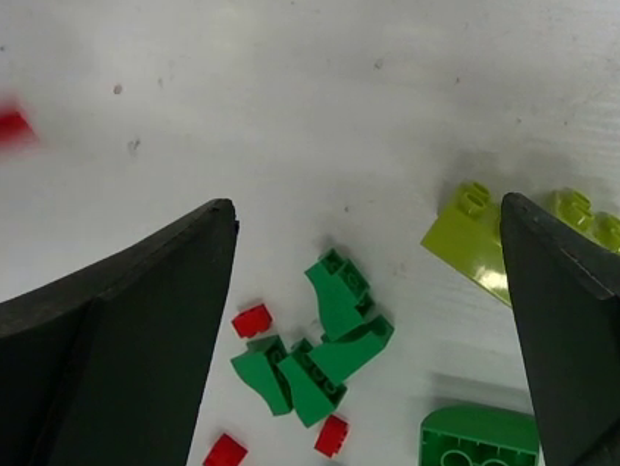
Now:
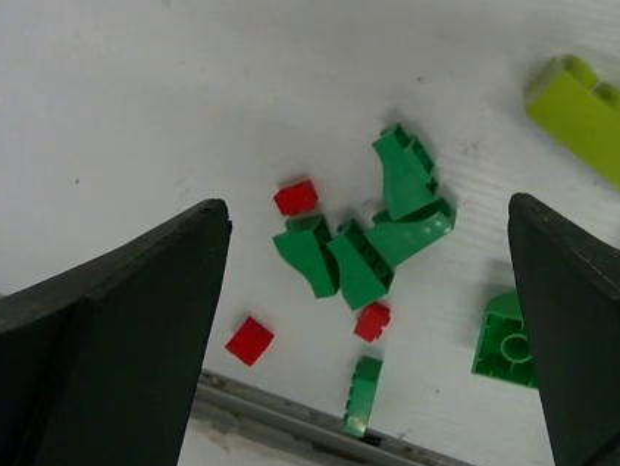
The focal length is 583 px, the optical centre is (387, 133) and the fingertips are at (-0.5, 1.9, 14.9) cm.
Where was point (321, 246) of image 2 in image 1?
[272, 366]
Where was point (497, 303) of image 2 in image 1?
[432, 420]
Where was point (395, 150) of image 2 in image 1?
[324, 277]
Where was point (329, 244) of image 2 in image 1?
[280, 365]
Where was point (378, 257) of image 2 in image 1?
[324, 376]
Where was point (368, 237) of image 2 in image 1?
[311, 357]
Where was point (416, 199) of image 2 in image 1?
[348, 320]
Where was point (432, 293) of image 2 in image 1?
[381, 406]
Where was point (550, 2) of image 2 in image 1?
[448, 134]
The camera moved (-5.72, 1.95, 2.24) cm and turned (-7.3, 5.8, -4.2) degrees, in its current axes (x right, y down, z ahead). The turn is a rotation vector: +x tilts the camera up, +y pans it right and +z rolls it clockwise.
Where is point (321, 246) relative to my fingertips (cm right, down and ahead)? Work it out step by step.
Same point in image 1: (272, 366)
Lens distortion: small
With the camera's turn undone = (272, 366) rotated by (7.3, -5.8, 4.2) degrees = (201, 278)
Shift in x = 201 - 321 = -120 px
Pixels from centre = 201 - 387 = -186 px
Depth = (focal length · move right - pixels from centre · move ahead) / shift = (583 · (-5.72) - (-186) · 2.24) / (-120) = (-3334.76 - (-416.64)) / (-120) = -2918.12 / (-120) = 24.3 cm
Right of the camera = (x - centre x) · depth / focal length = (321 - 387) · 24.3 / 583 = -2.8 cm
Down from the camera = (y - centre y) · depth / focal length = (246 - 133) · 24.3 / 583 = 4.7 cm
Offset = (right, down, depth) - fingertips = (-2.8, 4.7, 24.3) - (-0.5, 1.9, 14.9) = (-2.3, 2.8, 9.4) cm
Between the fingers? no
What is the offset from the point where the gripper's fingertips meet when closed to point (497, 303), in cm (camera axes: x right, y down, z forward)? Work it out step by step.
Same point in image 1: (432, 420)
Lens distortion: small
With the camera's turn undone = (432, 420) rotated by (7.3, -5.8, 4.2) degrees = (355, 333)
Shift in x = 355 - 497 = -142 px
Pixels from centre = 355 - 387 = -32 px
Depth = (focal length · move right - pixels from centre · move ahead) / shift = (583 · (-5.72) - (-32) · 2.24) / (-142) = (-3334.76 - (-71.68)) / (-142) = -3263.08 / (-142) = 23.0 cm
Right of the camera = (x - centre x) · depth / focal length = (497 - 387) · 23.0 / 583 = 4.3 cm
Down from the camera = (y - centre y) · depth / focal length = (303 - 133) · 23.0 / 583 = 6.7 cm
Offset = (right, down, depth) - fingertips = (4.3, 6.7, 23.0) - (-0.5, 1.9, 14.9) = (4.8, 4.8, 8.1) cm
Between the fingers? no
